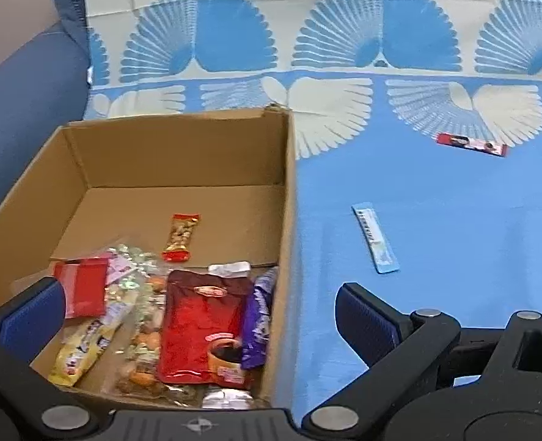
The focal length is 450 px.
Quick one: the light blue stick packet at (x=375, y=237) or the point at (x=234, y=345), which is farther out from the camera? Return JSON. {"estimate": "light blue stick packet at (x=375, y=237)"}
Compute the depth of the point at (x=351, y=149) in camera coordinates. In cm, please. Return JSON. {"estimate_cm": 62.3}
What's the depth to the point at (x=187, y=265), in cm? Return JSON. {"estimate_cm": 46.5}
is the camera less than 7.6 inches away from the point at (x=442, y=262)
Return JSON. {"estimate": false}
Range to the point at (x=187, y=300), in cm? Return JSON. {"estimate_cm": 38.8}
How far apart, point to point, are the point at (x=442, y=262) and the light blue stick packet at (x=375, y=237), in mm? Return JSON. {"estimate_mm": 81}
